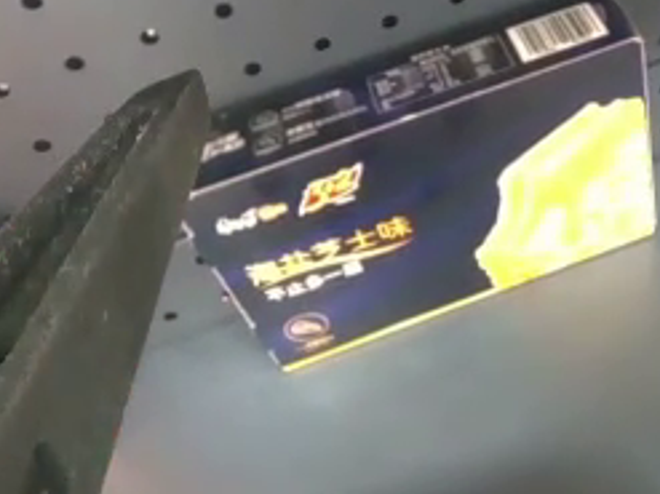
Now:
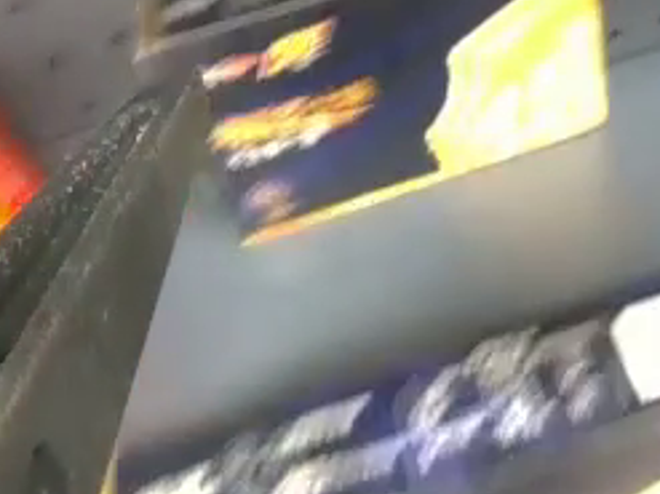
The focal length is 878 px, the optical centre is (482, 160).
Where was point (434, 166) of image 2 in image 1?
[486, 284]
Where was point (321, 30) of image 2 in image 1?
[361, 168]
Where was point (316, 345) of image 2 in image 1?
[366, 490]
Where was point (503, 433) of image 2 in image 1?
out of view
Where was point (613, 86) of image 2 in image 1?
out of view
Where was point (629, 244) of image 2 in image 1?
out of view
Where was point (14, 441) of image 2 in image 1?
on the gripper
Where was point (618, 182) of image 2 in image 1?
out of view
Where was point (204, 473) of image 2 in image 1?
out of view
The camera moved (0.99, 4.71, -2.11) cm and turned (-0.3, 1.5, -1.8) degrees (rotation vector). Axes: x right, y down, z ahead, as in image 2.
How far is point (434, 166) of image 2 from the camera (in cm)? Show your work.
Match in image 1: (486, 284)
Lens distortion: small
With the camera's turn undone = (486, 284) rotated by (0.3, -1.5, 1.8) degrees = (459, 279)
Parallax in y = 279 - 166 = 113 px
Pixels from centre = 279 - 160 = 119 px
Depth = (focal length * move down - pixels from centre * move ahead) / parallax = (878 * 4.71 - 119 * (-2.11)) / 113 = (4135.38 - (-251.09)) / 113 = 4386.47 / 113 = 38.8 cm
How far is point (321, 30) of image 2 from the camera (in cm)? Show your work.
Match in image 1: (361, 168)
Lens distortion: small
With the camera's turn undone = (361, 168) rotated by (0.3, -1.5, 1.8) degrees = (337, 159)
Parallax in y = 159 - 30 = 129 px
Pixels from centre = 159 - 160 = -1 px
Depth = (focal length * move down - pixels from centre * move ahead) / parallax = (878 * 4.71 - (-1) * (-2.11)) / 129 = (4135.38 - 2.11) / 129 = 4133.27 / 129 = 32.0 cm
